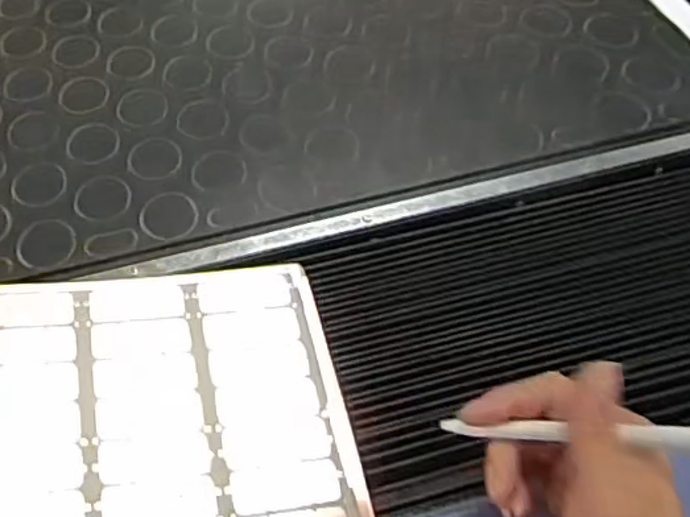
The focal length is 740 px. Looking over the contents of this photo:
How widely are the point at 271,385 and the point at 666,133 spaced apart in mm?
357

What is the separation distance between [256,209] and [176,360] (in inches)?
5.32

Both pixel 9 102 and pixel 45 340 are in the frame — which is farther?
pixel 9 102

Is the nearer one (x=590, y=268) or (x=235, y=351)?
(x=235, y=351)

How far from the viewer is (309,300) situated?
494 millimetres

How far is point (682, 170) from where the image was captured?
620 millimetres

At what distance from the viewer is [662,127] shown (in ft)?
2.02

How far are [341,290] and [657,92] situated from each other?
0.31 m

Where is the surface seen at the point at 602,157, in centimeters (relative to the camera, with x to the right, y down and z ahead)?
(18.1, -7.8, 58.2)

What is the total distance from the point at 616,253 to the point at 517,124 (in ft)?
0.42

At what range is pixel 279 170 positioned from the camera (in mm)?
556

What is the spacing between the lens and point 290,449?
0.44 m

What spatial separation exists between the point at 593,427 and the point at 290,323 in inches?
7.28

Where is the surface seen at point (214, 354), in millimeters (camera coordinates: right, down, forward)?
(-82, 56, 456)

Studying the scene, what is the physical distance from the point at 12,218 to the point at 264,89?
228mm

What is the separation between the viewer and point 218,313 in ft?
1.55

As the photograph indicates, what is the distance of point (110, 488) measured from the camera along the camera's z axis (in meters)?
0.40

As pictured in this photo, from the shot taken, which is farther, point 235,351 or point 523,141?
point 523,141

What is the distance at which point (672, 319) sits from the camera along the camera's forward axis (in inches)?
28.48

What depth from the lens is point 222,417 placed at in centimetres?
43.6

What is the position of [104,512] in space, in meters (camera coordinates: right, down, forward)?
(-0.127, 0.130, 0.392)

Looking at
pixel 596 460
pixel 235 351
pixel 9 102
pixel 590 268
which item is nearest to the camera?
pixel 596 460

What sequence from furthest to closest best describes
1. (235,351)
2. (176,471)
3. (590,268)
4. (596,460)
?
1. (590,268)
2. (235,351)
3. (176,471)
4. (596,460)
